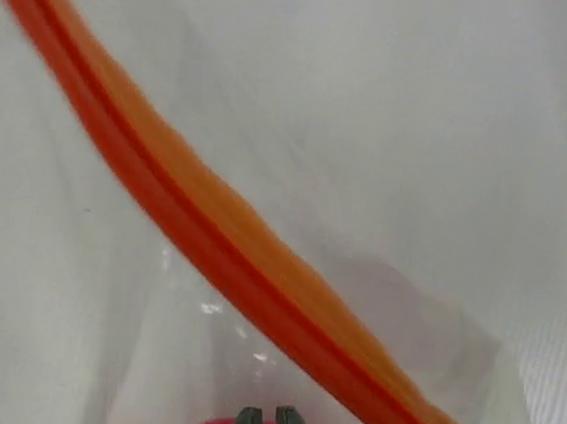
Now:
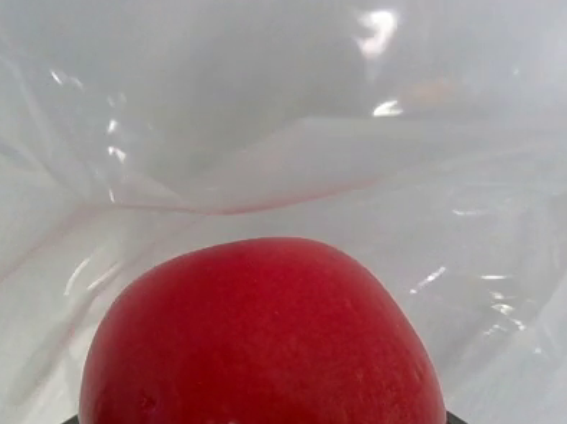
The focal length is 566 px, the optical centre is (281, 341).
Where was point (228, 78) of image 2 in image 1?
[246, 359]
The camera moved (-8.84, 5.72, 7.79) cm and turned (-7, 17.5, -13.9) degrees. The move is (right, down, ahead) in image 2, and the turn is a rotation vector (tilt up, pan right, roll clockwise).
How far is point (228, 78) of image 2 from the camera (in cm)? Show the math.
In image 1: (246, 359)
Lens distortion: small
Without the rotation = (246, 359) rotated by (7, -17.5, 13.9) degrees = (69, 257)
Parallax in y = 257 - 78 = 179 px
Pixels from centre = 257 - 341 = -84 px
Depth = (focal length * move down - pixels from centre * move ahead) / parallax = (566 * 5.72 - (-84) * 7.79) / 179 = (3237.52 - (-654.36)) / 179 = 3891.88 / 179 = 21.7 cm
